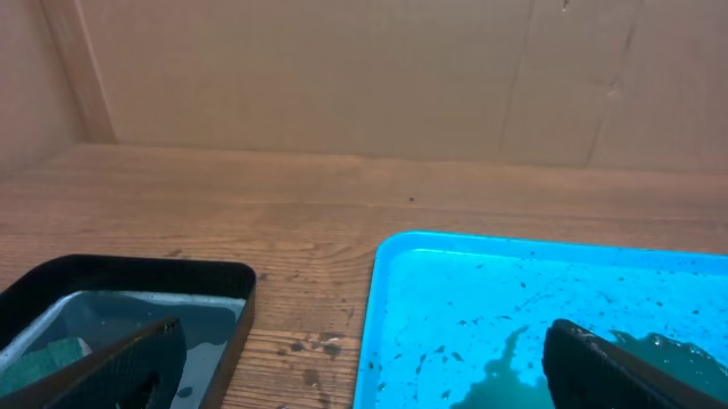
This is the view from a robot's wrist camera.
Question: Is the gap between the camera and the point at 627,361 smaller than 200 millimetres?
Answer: yes

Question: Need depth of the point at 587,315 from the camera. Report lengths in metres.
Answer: 0.316 metres

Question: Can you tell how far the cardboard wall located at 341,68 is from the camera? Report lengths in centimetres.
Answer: 56.1 centimetres

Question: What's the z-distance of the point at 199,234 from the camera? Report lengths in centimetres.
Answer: 41.5 centimetres

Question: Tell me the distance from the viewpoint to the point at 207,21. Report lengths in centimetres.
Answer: 54.6 centimetres

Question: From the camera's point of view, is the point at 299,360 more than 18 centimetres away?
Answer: yes

